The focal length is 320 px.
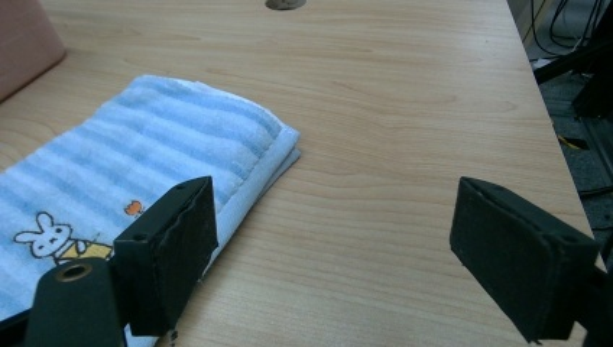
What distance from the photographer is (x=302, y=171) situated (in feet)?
0.659

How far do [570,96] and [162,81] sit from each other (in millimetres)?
1417

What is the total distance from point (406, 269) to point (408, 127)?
10.7 centimetres

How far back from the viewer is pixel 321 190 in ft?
0.625

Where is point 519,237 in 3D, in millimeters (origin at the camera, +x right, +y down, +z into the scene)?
(48, 14, 70)

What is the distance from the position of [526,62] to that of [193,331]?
0.321 meters

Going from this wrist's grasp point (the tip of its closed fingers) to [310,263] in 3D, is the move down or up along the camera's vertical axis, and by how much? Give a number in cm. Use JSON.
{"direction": "down", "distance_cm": 4.0}

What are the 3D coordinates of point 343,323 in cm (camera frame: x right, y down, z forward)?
(1.7, 6.8, 14.2)

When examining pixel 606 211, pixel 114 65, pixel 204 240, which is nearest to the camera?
pixel 204 240

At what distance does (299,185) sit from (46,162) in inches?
6.14

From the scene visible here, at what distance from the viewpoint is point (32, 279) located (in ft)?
0.479

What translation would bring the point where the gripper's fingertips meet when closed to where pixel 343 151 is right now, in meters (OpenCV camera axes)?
(0.016, -0.021, 0.098)

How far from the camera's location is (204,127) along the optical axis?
0.202 meters

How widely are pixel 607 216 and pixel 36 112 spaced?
1227mm

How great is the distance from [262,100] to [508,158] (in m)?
0.178

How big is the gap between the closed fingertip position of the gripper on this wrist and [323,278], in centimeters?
6.3

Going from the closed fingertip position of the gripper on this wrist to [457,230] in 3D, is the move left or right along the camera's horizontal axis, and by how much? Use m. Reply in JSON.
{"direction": "right", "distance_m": 0.035}

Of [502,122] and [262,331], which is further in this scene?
[502,122]

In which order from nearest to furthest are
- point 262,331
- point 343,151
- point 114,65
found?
point 262,331 → point 343,151 → point 114,65

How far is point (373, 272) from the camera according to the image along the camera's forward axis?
156 millimetres

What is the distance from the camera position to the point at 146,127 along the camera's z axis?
20.9 cm

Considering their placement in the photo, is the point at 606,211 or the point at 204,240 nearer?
the point at 204,240

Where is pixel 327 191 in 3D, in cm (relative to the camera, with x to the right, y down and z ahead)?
(1.3, 1.1, 19.0)

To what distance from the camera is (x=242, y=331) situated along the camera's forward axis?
141mm

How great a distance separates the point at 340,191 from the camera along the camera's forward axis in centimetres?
18.9

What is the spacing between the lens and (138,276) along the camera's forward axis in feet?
0.212

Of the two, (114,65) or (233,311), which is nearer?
(233,311)
